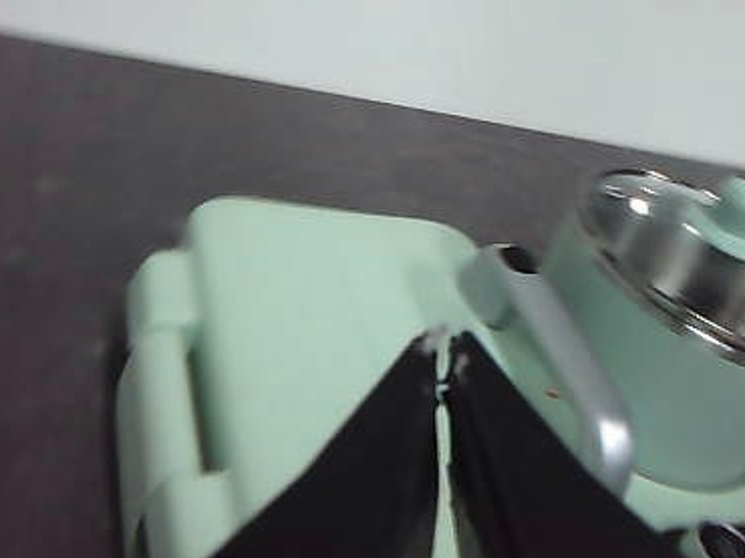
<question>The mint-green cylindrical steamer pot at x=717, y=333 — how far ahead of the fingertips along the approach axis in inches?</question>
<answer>Approx. 10.2 inches</answer>
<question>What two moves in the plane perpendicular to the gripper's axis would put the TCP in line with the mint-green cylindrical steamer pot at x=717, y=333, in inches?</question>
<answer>Right 4.9 inches / down 6.2 inches</answer>
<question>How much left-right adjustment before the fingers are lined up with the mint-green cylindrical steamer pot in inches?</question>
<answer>Right 4.9 inches</answer>
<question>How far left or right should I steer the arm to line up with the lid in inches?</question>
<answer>Right 5.2 inches</answer>
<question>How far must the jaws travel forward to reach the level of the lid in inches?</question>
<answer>Approx. 12.8 inches</answer>
